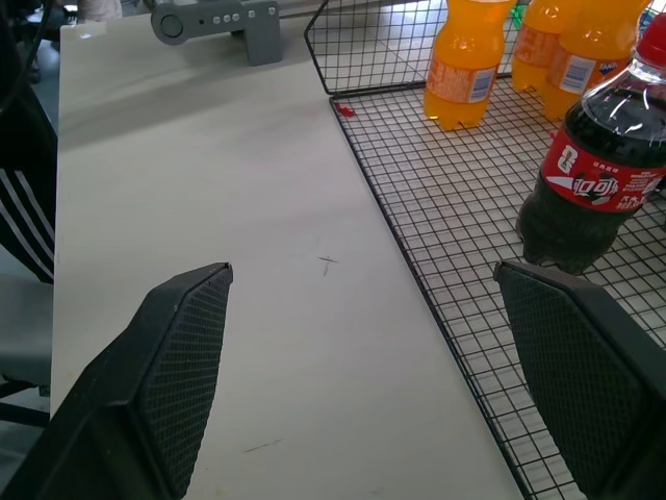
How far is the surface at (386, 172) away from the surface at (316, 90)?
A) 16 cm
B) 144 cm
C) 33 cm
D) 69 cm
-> A
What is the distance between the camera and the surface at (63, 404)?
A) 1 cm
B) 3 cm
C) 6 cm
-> C
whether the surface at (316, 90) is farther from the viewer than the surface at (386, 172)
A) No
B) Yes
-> B
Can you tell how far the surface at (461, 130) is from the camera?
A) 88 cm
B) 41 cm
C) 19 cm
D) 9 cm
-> B
